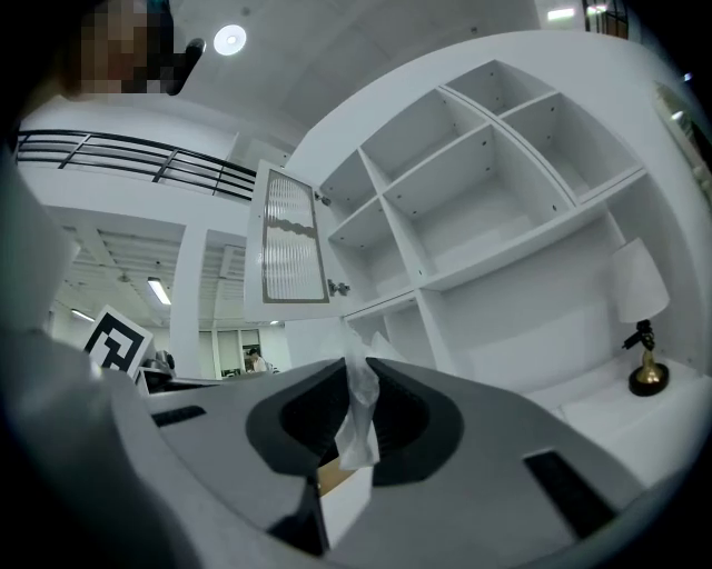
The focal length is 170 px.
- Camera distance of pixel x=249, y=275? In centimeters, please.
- Around 38.7 cm.
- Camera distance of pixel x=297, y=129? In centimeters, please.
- Around 277.6 cm.
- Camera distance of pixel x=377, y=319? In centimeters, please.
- Around 68.4 cm.
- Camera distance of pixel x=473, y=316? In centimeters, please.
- Around 49.3 cm.
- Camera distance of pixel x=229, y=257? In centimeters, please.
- Around 192.1 cm.
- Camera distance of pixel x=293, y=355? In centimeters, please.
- Around 136.8 cm.
